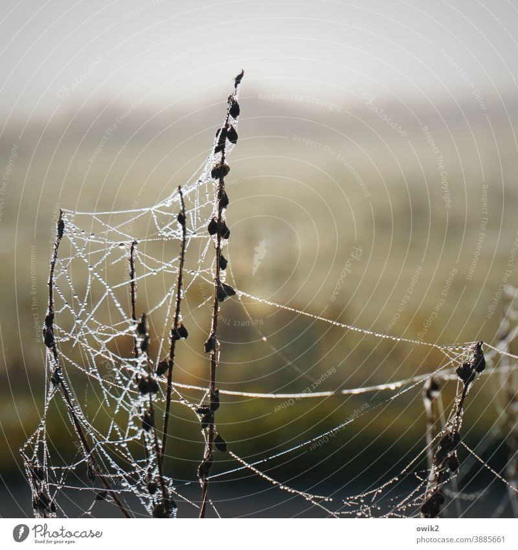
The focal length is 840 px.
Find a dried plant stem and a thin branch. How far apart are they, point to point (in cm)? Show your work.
Dried plant stem: at (215, 308), depth ≈ 23.1 cm
Thin branch: at (59, 374), depth ≈ 23.2 cm
Gap in the image plane ≈ 4.7 cm
Depth gap = 23.2 - 23.1 = 0.1 cm
Distance = sqrt(gap in the image plane^2 + depth gap^2) = sqrt(4.7^2 + 0.1^2) = 4.7 cm
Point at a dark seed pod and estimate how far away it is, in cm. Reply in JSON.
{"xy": [478, 358], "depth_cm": 23.8}
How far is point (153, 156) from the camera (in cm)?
28.6
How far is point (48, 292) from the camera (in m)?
0.29
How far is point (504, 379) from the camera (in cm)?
30.0
